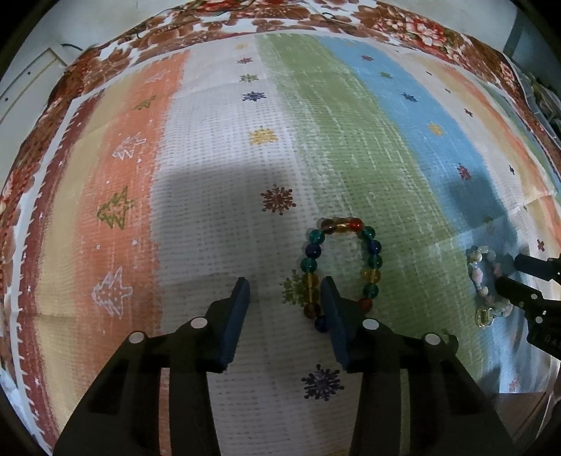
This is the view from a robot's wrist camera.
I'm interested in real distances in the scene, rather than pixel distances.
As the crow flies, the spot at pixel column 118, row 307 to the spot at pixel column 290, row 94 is 0.236 meters.
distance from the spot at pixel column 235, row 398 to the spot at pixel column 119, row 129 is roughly 0.278 meters
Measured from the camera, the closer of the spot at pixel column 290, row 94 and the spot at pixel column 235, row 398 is the spot at pixel column 235, row 398.
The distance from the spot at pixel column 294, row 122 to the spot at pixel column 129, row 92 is 0.272 meters.
